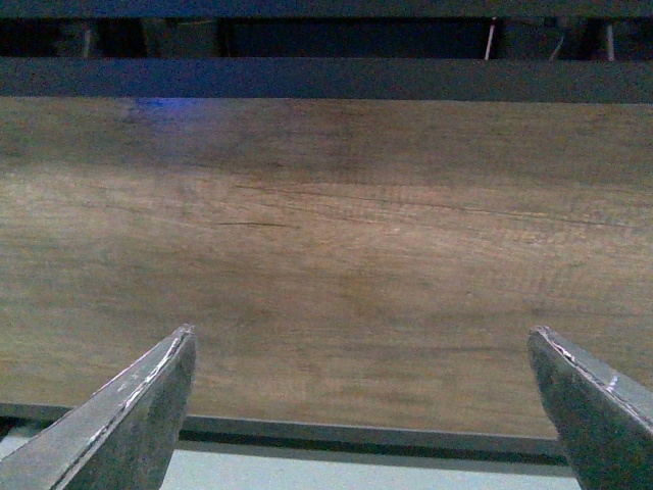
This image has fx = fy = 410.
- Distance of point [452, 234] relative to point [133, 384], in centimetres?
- I get 32.1 cm.
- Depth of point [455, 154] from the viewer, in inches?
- Approximately 12.7 in.
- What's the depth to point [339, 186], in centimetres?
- Around 34.6 cm.
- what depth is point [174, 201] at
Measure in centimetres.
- Somewhere near 36.7 cm.
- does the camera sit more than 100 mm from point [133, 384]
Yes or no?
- No.
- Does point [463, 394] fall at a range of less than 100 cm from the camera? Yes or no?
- Yes.
